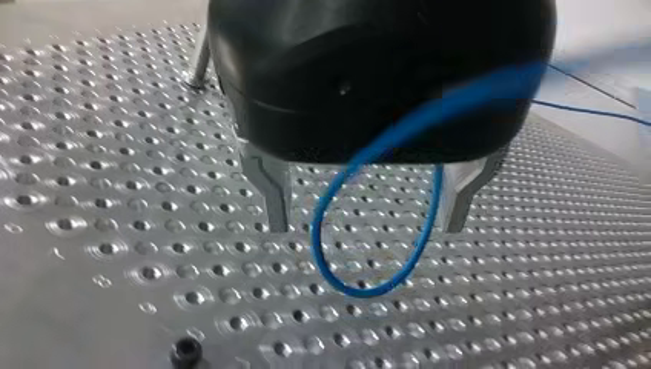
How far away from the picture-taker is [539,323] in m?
0.266

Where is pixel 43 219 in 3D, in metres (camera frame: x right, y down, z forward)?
(-0.113, 0.008, 0.185)

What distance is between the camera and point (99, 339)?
0.507ft

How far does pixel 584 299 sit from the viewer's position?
31.1 centimetres

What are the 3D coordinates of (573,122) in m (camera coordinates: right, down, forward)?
(0.577, -0.183, 1.114)

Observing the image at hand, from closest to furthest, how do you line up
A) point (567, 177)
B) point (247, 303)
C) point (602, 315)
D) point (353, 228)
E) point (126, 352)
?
point (126, 352), point (247, 303), point (353, 228), point (602, 315), point (567, 177)

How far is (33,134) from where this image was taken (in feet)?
0.729

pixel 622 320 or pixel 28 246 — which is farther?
pixel 622 320

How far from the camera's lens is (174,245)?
0.202m

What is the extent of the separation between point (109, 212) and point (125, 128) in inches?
2.85

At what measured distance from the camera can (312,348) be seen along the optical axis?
18.7 cm

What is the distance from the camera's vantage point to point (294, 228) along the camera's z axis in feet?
0.805

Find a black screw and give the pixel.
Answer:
[185,354]

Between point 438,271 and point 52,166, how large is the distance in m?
0.203

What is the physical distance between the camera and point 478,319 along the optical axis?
24.7 cm

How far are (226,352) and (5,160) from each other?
129 mm

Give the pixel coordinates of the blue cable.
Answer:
(369, 294)

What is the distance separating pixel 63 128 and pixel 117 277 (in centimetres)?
10.3
